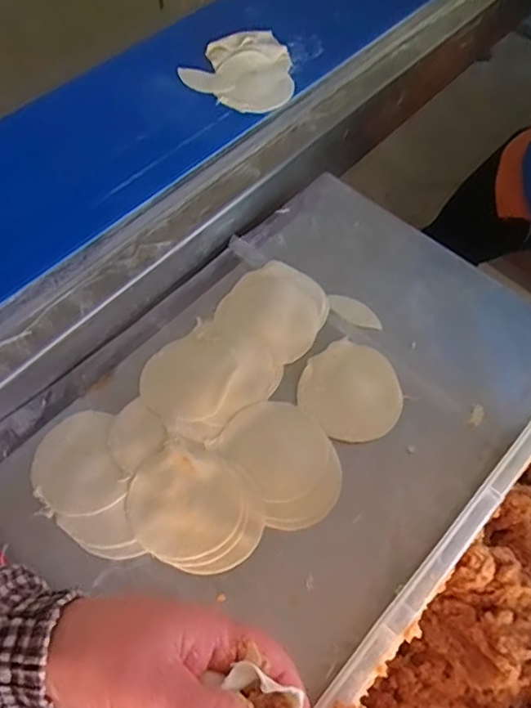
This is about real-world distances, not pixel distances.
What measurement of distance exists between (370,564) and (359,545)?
0.62 inches

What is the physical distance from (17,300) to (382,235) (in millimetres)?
364

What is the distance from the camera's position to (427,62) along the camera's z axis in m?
0.75

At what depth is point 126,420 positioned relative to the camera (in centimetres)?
47.4

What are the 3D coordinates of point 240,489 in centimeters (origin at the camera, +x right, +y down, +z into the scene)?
(-2.0, 10.7, 44.6)

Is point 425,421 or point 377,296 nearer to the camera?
point 425,421

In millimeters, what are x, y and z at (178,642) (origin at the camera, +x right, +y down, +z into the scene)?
(-37, 123, 239)

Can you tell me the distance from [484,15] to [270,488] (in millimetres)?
749

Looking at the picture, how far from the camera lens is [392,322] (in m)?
0.55

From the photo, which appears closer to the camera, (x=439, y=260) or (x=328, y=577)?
(x=328, y=577)

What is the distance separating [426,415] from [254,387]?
0.15 metres

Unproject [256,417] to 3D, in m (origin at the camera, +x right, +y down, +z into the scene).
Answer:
(-0.007, 0.054, 0.479)

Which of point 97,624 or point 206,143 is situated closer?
point 97,624

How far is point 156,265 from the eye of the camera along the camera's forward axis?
1.705 feet

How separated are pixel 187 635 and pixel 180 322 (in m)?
0.33

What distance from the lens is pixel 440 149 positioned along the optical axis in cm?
171.4

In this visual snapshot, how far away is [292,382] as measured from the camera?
0.50 m

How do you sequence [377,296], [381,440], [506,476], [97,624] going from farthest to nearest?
[377,296], [381,440], [506,476], [97,624]

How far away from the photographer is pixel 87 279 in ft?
1.65

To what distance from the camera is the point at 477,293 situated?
574 millimetres

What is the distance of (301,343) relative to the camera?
0.52 metres

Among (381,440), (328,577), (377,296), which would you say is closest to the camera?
(328,577)

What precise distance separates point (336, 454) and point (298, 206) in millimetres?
294
